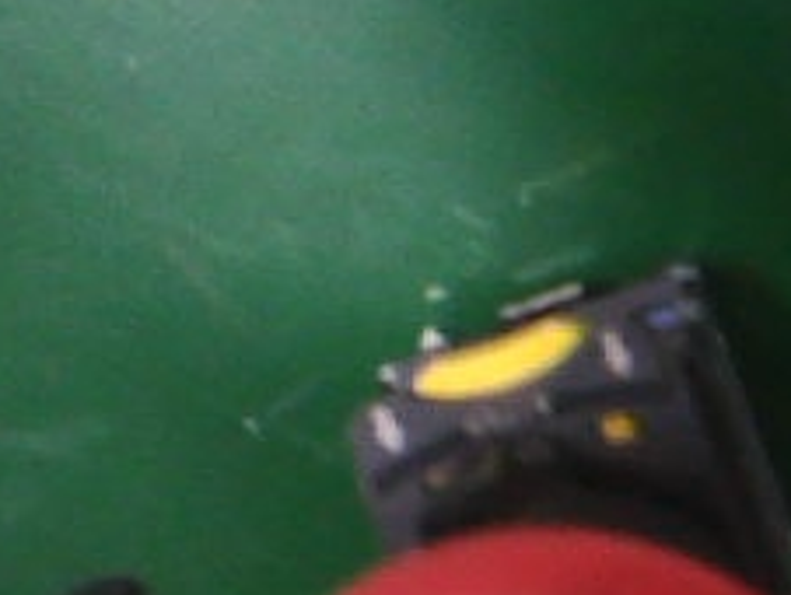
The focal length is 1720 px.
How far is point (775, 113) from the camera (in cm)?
15.9
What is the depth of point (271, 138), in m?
0.161
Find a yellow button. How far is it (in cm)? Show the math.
Pixel: (505, 362)
Endpoints: (419, 393), (587, 333)
Size in the image = √((587 - 419)² + (393 - 333)²) = 178 px
Actual size ≈ 1.4 cm
Depth = focal length · actual size / size in the image = 1720 · 1.4 / 178 = 13.5 cm
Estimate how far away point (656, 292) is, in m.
0.150
